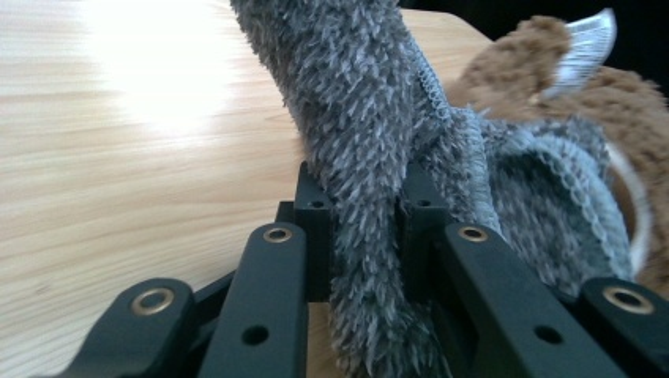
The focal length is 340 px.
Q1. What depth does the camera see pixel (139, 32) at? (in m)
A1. 0.279 meters

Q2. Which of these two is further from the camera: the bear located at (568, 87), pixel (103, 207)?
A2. the bear located at (568, 87)

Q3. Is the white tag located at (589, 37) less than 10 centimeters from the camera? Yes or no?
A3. no

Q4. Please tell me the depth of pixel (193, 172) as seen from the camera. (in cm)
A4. 20.2 centimeters

